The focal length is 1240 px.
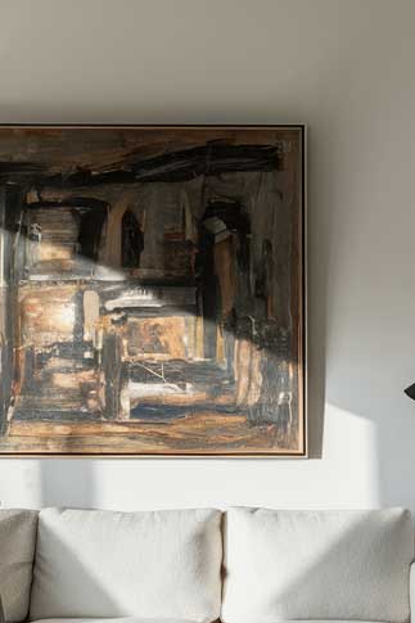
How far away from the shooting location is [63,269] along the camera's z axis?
14.3ft

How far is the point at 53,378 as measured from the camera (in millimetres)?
4374

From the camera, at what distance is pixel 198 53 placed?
4392mm

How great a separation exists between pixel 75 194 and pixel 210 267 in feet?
1.76

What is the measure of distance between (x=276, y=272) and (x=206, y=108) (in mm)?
638

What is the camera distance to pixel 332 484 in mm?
4327

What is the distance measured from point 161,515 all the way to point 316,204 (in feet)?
3.95

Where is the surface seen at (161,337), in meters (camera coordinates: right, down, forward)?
(-0.16, 0.09, 4.34)

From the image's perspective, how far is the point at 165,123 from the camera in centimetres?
437

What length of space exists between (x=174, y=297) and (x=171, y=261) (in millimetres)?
126

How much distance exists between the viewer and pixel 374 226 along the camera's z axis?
4.34 m

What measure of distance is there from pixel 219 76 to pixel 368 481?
1522 mm

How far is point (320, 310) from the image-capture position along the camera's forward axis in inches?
171

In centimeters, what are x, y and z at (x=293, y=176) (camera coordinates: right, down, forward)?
(30, -47, 431)

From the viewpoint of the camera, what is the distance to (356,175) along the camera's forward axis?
434 cm

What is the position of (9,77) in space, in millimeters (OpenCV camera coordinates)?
(-698, -830, 4448)

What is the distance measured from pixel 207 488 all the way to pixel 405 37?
5.71 ft

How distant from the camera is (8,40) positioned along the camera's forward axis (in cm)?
445
